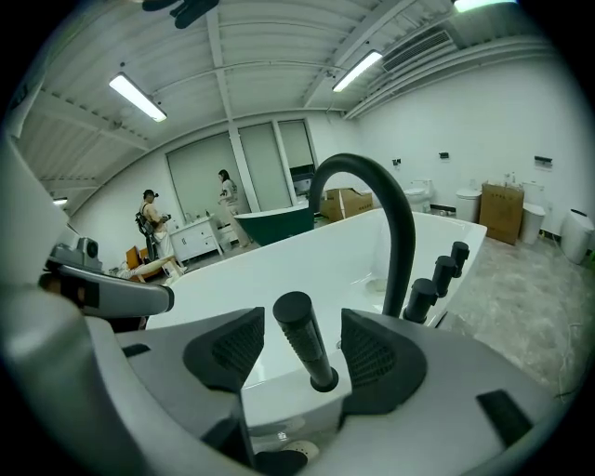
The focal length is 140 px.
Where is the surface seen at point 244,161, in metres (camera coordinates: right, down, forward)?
(-1.219, -1.691, 2.714)

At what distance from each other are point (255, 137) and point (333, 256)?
3273 mm

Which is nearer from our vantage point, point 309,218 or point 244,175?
point 309,218

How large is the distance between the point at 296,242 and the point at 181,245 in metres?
2.716

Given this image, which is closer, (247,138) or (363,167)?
(363,167)

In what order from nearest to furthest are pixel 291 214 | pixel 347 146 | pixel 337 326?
pixel 337 326 < pixel 291 214 < pixel 347 146

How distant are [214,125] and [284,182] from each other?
207.0 cm

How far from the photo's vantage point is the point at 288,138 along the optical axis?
2991mm

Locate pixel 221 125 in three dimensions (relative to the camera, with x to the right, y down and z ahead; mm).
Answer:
(-1699, -2453, 2325)

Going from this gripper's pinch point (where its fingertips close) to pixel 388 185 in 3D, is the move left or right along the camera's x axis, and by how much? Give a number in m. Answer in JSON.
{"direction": "right", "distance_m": 0.084}

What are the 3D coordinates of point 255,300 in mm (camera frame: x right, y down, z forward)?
(-270, 374, 784)

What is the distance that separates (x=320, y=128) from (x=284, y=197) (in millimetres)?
2023

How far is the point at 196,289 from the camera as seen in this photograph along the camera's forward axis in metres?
0.670

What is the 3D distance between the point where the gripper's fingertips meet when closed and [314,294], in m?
0.842

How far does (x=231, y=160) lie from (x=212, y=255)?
2.126 m

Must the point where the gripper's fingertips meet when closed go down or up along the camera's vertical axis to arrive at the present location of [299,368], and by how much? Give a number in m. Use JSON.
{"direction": "down", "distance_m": 0.534}

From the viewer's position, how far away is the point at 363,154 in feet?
11.365

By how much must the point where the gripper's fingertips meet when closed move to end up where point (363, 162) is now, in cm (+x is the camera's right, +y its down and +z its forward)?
(7.0, -12.9, 1.6)

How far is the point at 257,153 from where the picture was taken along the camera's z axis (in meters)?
2.841

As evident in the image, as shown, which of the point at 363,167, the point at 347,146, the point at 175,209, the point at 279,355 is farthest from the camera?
the point at 347,146

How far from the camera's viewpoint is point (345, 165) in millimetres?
145

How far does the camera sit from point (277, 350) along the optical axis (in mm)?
603

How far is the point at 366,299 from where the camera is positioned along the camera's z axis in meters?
0.788

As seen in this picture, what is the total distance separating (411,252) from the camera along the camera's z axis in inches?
4.32

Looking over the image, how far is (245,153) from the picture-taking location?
9.044 feet

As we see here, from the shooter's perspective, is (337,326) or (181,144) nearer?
(337,326)

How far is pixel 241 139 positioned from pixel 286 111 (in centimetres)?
128.8
